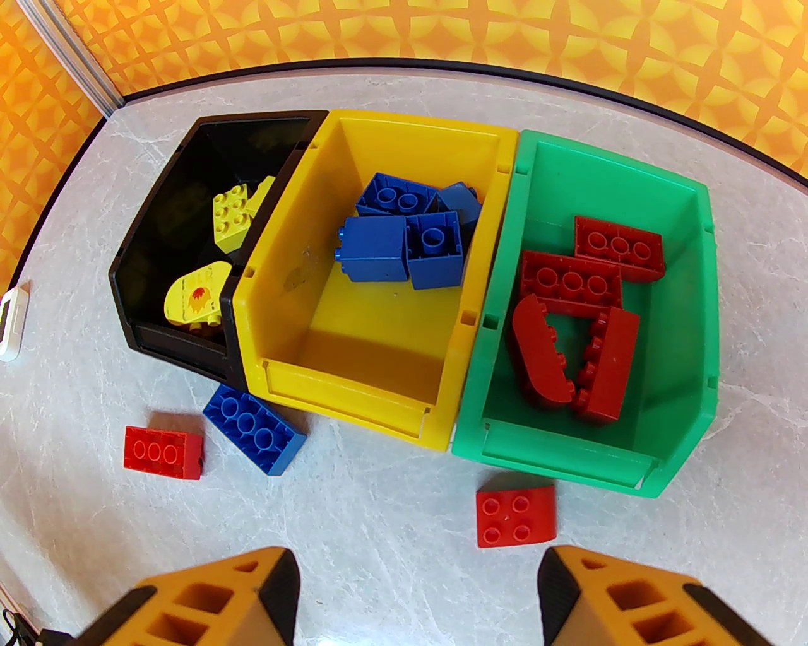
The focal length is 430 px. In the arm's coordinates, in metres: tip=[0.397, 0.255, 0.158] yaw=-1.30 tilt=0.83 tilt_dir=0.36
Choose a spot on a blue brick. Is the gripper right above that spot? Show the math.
Blue brick: pixel (248, 422)
Going straight down, the gripper lands at: (436, 517)
Error right in the picture ~ -0.116 m
Error up in the picture ~ 0.055 m
Picture right, in the arm's axes = (cos(yaw), sin(yaw)) = (cos(-1.30), sin(-1.30)) = (0.267, -0.964)
Picture up, in the arm's axes = (-sin(yaw), cos(yaw)) = (0.964, 0.267)
Move = error right * picture right + error up * picture up = -0.116 * (0.267, -0.964) + 0.055 * (0.964, 0.267) = (0.022, 0.127) m
Target = tip + move = (0.397, 0.255) + (0.022, 0.127) = (0.419, 0.382) m
Distance to move = sqrt(0.022**2 + 0.127**2) = 0.129 m
Lined up (within 0.02 m)? 0.129 >= 0.02, so no
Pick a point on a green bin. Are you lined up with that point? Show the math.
Green bin: pixel (562, 180)
Going straight down, the gripper lands at: (436, 517)
Error right in the picture ~ 0.084 m
Error up in the picture ~ 0.186 m
Picture right, in the arm's axes = (cos(yaw), sin(yaw)) = (cos(-1.30), sin(-1.30)) = (0.267, -0.964)
Picture up, in the arm's axes = (-sin(yaw), cos(yaw)) = (0.964, 0.267)
Move = error right * picture right + error up * picture up = 0.084 * (0.267, -0.964) + 0.186 * (0.964, 0.267) = (0.202, -0.031) m
Target = tip + move = (0.397, 0.255) + (0.202, -0.031) = (0.599, 0.224) m
Distance to move = sqrt(0.202**2 + (-0.031)**2) = 0.204 m
Lined up (within 0.02 m)? 0.204 >= 0.02, so no
